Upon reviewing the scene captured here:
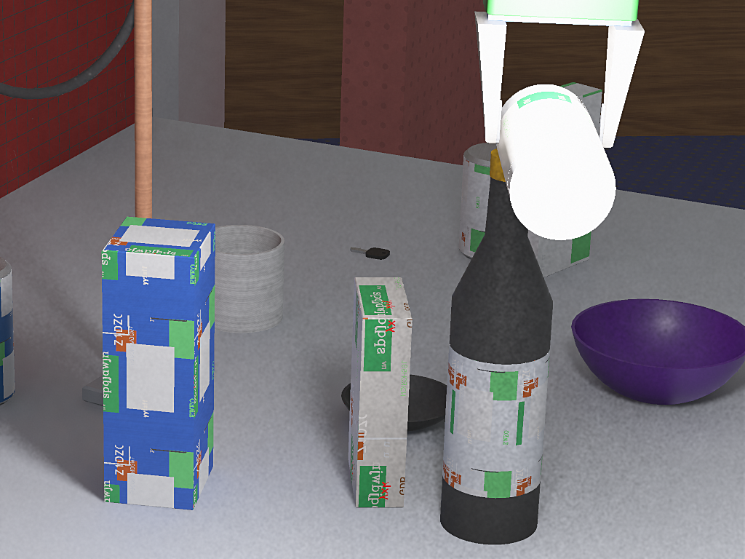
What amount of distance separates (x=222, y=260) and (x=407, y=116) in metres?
2.078

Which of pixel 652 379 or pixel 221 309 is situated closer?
pixel 652 379

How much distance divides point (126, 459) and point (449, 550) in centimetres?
26.1

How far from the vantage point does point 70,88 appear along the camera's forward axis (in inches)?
71.26

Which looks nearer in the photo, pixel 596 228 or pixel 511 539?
pixel 511 539

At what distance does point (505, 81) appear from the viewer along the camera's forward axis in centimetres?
556.5

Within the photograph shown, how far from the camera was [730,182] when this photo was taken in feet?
17.513

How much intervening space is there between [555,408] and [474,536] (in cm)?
26.4

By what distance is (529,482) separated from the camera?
64.22 inches

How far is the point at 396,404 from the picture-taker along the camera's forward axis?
165.6 cm

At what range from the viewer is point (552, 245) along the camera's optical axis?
2.165m

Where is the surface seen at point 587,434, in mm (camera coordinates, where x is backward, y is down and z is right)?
(-1827, 132, 183)

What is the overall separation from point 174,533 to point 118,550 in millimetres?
49

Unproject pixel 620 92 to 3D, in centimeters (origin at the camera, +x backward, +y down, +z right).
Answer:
(-133.9, -11.6, 15.5)

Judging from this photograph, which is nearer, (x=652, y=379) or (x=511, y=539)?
(x=511, y=539)

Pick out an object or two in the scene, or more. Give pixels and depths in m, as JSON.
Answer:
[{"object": "bottle", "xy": [554, 163], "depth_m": 1.273}, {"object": "key", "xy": [372, 252], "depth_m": 2.208}]

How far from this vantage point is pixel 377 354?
164.0 centimetres

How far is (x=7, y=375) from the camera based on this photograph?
6.015ft
